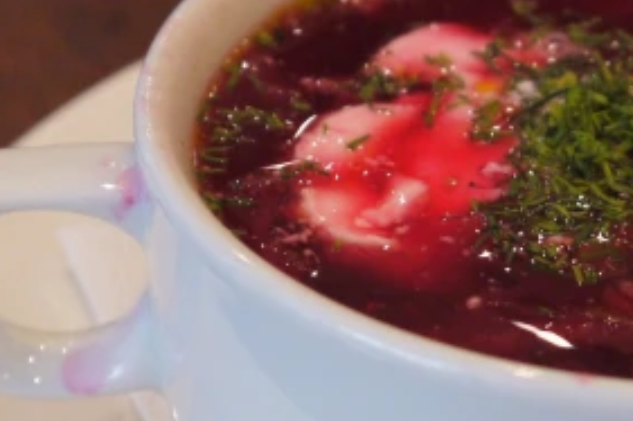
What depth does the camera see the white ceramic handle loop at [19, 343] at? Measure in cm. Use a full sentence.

The depth of the white ceramic handle loop at [19, 343] is 28.5 cm.

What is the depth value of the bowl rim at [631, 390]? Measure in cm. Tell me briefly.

The depth of the bowl rim at [631, 390] is 23.0 cm.

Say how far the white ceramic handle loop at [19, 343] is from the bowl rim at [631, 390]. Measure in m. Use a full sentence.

The 3D distance between the white ceramic handle loop at [19, 343] and the bowl rim at [631, 390] comes to 0.084 m.

